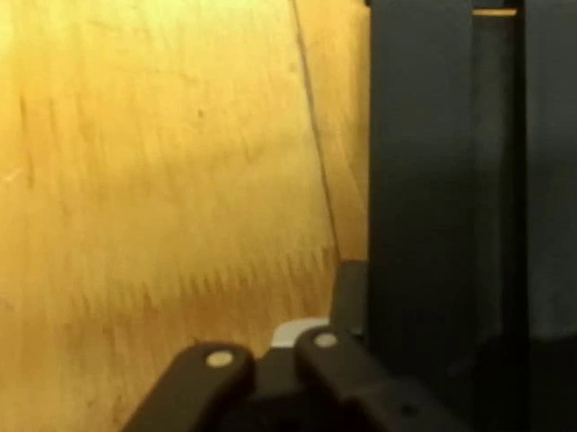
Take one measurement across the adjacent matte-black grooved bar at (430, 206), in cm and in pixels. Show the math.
Real size ≈ 2.5 cm
Edges: (370, 206), (473, 206)
Apparent size = 473 - 370 = 103 px
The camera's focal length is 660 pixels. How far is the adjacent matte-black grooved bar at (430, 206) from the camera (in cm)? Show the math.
Distance = focal length × real size / apparent size = 660 × 2.5 / 103 = 16.0 cm
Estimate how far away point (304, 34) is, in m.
0.18
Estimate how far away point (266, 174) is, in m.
0.18
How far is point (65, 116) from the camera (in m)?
0.18
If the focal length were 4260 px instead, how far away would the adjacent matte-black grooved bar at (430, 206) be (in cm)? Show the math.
Distance = focal length × real size / apparent size = 4260 × 2.5 / 103 = 103.4 cm
